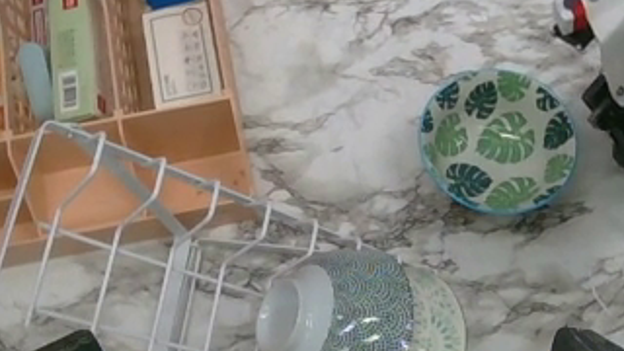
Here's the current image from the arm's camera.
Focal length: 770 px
### To drag the teal-green bowl at pixel [496, 131] away from the centre of the photo, which way should it be pulled, right or left?
right

### Moving the teal-green bowl at pixel [496, 131] away from the photo's centre by pulling: which side is the puller on, left or right?
right

